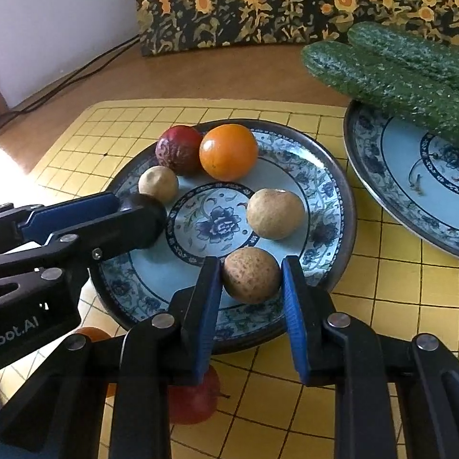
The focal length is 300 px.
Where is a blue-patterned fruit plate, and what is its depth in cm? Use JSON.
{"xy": [314, 174], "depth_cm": 15.6}
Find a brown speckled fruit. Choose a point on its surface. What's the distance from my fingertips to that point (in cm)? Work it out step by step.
Where the fingertips would meet: pixel (256, 270), depth ≈ 12.9 cm
Brown speckled fruit: pixel (251, 275), depth ≈ 10.5 cm
Forward = object depth - fingertip depth = 10.5 - 12.9 = -2.4 cm
Right of the fingertips ≈ -0.2 cm
Down from the fingertips ≈ -0.5 cm
Total distance = √(forward² + right² + down²) = √((-2.4)² + (-0.2)² + (-0.5)²) = 2.5 cm
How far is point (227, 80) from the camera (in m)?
0.26
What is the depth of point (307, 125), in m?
0.20
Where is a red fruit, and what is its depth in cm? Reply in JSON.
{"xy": [195, 399], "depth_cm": 8.0}
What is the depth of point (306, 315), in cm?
8.0
